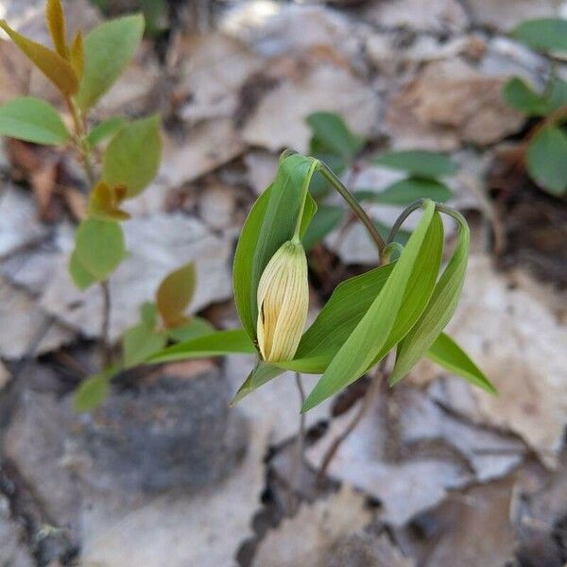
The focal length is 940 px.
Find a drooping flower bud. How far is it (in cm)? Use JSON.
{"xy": [283, 302], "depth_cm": 18.2}
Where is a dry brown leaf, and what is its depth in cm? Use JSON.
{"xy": [450, 109], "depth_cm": 36.5}
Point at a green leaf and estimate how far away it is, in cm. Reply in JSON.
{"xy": [384, 313], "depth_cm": 17.1}
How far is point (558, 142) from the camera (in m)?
0.31
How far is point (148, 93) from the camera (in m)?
0.36
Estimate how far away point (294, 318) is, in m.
0.18
